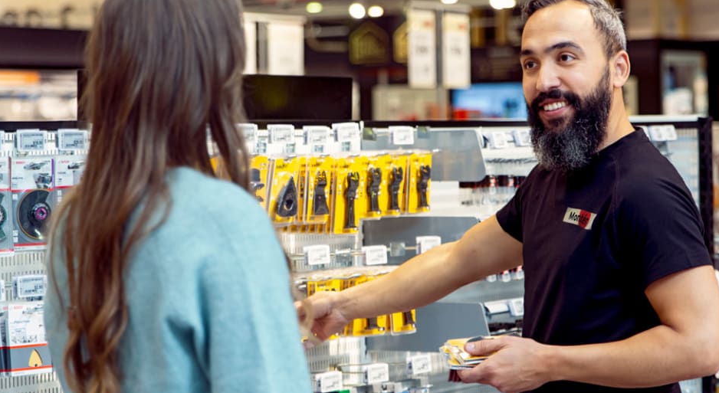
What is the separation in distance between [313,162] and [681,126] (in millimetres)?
1285

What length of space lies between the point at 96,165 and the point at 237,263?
23 centimetres

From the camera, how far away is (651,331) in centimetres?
218

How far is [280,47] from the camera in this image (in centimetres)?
858

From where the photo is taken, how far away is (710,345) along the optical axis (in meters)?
2.17

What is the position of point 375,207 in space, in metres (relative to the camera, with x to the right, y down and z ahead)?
(0.05, 0.03, 3.44)

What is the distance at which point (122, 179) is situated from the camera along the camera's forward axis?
151 cm

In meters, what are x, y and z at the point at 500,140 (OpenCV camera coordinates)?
(0.42, -0.17, 3.68)

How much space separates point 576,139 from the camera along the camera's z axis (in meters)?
2.34

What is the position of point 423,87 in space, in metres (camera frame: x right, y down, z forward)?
(0.46, -0.79, 8.97)

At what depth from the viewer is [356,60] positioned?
48.6ft

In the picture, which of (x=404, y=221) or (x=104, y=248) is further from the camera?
(x=404, y=221)

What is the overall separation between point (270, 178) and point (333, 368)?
61 cm

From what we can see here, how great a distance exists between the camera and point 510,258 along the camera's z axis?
8.68ft

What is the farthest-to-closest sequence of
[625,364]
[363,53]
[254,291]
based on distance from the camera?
[363,53]
[625,364]
[254,291]

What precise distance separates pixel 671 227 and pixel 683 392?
1.85 metres

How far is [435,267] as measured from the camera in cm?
263

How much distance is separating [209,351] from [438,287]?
3.98 ft

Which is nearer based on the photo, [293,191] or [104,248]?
[104,248]

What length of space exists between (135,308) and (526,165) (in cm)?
249

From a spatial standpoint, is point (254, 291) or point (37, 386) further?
point (37, 386)

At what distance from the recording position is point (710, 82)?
15487 mm

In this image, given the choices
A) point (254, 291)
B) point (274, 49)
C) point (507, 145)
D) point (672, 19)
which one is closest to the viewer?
point (254, 291)
